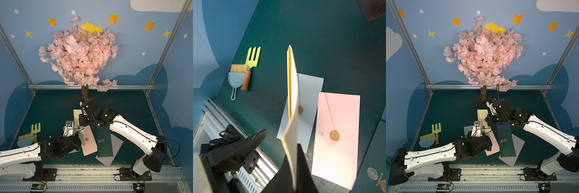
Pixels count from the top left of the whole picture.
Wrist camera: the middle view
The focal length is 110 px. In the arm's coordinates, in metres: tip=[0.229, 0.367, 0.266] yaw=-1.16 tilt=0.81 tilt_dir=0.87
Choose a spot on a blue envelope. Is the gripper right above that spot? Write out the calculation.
Blue envelope: pixel (310, 91)
Spot straight below the gripper: (328, 128)
Gap right in the picture: about -0.049 m
Gap up in the picture: about 0.104 m
Picture right, in the arm's axes = (cos(yaw), sin(yaw)) = (cos(-1.16), sin(-1.16)) = (0.399, -0.917)
Picture up, in the arm's axes = (-sin(yaw), cos(yaw)) = (0.917, 0.399)
Move = gap right * picture right + gap up * picture up = -0.049 * (0.399, -0.917) + 0.104 * (0.917, 0.399) = (0.076, 0.086) m
Target = tip + move = (0.229, 0.367) + (0.076, 0.086) = (0.305, 0.453) m
Distance to move = sqrt(0.076^2 + 0.086^2) = 0.115 m
Lined up (within 0.02 m)? 0.115 >= 0.02, so no
